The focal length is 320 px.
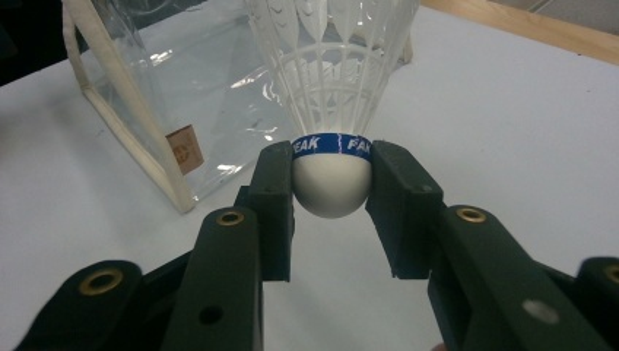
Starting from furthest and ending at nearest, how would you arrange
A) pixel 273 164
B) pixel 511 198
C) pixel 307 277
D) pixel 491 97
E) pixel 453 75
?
pixel 453 75 → pixel 491 97 → pixel 511 198 → pixel 307 277 → pixel 273 164

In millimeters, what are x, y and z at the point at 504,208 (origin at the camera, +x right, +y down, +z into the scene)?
(126, 21, 203)

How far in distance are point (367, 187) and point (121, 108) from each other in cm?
28.5

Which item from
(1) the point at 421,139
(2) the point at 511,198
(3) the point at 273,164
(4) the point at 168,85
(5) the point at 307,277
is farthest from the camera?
(4) the point at 168,85

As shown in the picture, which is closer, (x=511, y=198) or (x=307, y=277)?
(x=307, y=277)

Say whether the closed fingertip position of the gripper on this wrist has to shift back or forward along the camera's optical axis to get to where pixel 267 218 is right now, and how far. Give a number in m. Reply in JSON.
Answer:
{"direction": "back", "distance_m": 0.036}

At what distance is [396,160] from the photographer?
0.09 m

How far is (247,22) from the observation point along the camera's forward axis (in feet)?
1.24

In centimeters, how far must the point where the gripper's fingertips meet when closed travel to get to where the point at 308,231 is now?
9.6

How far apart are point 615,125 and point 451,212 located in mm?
262

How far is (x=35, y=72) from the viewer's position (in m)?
0.38

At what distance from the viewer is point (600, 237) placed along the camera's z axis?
18.7 centimetres

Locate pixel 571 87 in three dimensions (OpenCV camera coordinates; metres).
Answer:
(0.223, -0.075, 0.267)

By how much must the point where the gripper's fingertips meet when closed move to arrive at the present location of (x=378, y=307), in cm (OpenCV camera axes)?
(2.9, 6.6, 6.0)

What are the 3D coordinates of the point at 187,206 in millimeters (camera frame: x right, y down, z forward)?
(-82, 21, 215)

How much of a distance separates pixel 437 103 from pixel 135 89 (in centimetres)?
22.5

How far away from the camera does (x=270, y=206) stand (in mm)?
76

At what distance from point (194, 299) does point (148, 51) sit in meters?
0.38

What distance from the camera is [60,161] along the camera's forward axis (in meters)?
0.26

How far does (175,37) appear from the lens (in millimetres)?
367

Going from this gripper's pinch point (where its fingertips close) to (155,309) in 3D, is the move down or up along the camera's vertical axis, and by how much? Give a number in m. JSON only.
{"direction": "down", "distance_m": 0.020}

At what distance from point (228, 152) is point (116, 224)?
0.09 metres

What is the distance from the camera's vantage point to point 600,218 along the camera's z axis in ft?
0.64

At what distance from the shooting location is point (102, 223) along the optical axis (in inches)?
8.59

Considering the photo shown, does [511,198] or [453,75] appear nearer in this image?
[511,198]

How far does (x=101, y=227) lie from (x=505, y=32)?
0.41 meters
